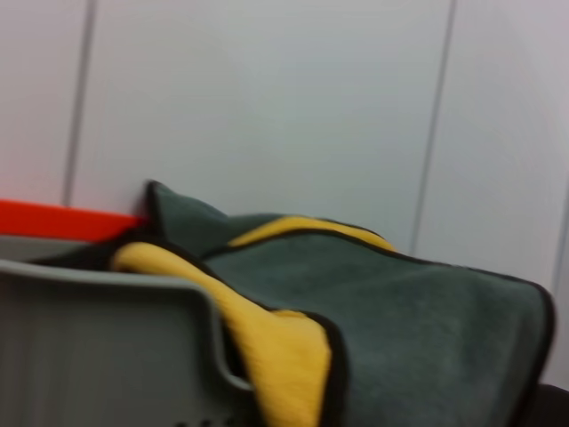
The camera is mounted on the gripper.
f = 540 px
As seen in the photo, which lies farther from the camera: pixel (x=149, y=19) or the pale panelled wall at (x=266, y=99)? The pale panelled wall at (x=266, y=99)
